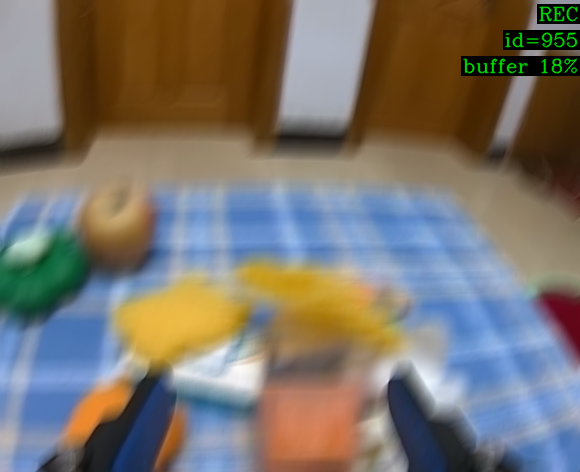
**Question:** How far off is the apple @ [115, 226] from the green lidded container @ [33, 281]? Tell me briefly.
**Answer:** Close to 7.8 centimeters.

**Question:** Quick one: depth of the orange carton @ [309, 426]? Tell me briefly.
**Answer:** The camera is 17.6 centimeters from the orange carton @ [309, 426].

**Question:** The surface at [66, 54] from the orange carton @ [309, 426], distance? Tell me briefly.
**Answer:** Around 170.4 centimeters, point to point.

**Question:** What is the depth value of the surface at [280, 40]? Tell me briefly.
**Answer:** Roughly 155.7 centimeters from the viewpoint.

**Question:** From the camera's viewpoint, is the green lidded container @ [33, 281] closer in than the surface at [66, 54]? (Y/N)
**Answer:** Y

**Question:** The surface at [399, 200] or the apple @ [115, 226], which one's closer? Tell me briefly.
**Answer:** Looks like the apple @ [115, 226].

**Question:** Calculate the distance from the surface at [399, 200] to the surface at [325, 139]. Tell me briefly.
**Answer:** About 149.2 centimeters apart.

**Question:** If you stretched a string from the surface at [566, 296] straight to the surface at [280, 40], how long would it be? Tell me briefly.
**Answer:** My estimate is 150.7 centimeters.

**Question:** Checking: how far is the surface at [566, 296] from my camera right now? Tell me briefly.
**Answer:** About 41.7 centimeters from the camera.

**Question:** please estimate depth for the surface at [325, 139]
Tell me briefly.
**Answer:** The depth is 190.8 centimeters.

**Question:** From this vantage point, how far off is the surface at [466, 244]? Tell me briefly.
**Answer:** Estimated at 42.1 centimeters.

